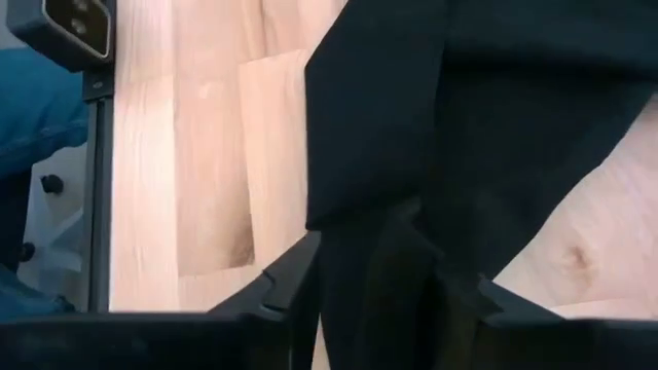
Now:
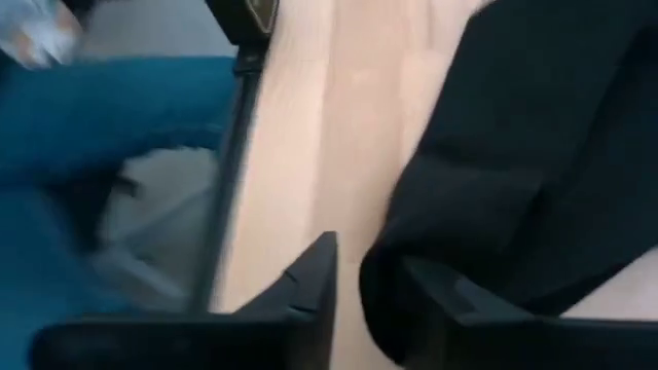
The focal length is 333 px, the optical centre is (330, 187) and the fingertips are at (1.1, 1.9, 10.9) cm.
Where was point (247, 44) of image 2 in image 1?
[90, 71]
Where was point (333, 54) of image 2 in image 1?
[177, 68]
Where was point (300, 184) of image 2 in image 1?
[165, 206]
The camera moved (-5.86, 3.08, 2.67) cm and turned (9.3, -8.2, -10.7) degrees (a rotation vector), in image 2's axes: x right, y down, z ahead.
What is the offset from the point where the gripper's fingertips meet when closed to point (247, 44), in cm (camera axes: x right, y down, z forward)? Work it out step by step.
In image 1: (90, 71)
Lens distortion: small
Corrected for the turn = (90, 71) rotated by (-9.3, 8.2, 10.7) degrees = (182, 103)
Disparity in x = 182 - 247 = -65 px
Pixels from centre = 182 - 330 = -148 px
Depth = (focal length · move right - pixels from centre · move ahead) / disparity = (333 · (-5.86) - (-148) · 2.67) / (-65) = (-1951.38 - (-395.16)) / (-65) = -1556.22 / (-65) = 23.9 cm
Right of the camera ≈ -6.1 cm
Down from the camera ≈ -10.4 cm
Offset = (right, down, depth) - fingertips = (-6.1, -10.4, 23.9) - (1.1, 1.9, 10.9) = (-7.2, -12.3, 13.0) cm
Between the fingers? no
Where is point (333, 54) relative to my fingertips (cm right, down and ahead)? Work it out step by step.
In image 1: (177, 68)
Lens distortion: small
Corrected for the turn = (177, 68) rotated by (-9.3, 8.2, 10.7) degrees = (254, 111)
Disparity in x = 254 - 333 = -79 px
Pixels from centre = 254 - 330 = -76 px
Depth = (focal length · move right - pixels from centre · move ahead) / disparity = (333 · (-5.86) - (-76) · 2.67) / (-79) = (-1951.38 - (-202.92)) / (-79) = -1748.46 / (-79) = 22.1 cm
Right of the camera = (x - centre x) · depth / focal length = (333 - 330) · 22.1 / 333 = 0.2 cm
Down from the camera = (y - centre y) · depth / focal length = (54 - 187) · 22.1 / 333 = -8.8 cm
Offset = (right, down, depth) - fingertips = (0.2, -8.8, 22.1) - (1.1, 1.9, 10.9) = (-0.9, -10.7, 11.2) cm
Between the fingers? no
